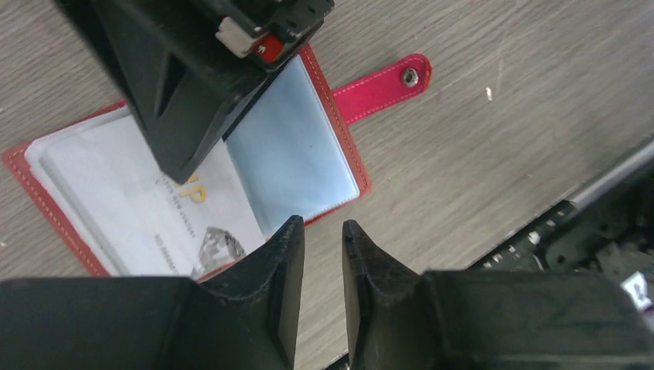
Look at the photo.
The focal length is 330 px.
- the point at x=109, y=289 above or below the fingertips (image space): below
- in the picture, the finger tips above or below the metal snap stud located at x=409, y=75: below
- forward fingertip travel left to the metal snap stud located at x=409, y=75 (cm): 7
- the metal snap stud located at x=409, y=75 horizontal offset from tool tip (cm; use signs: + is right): 5
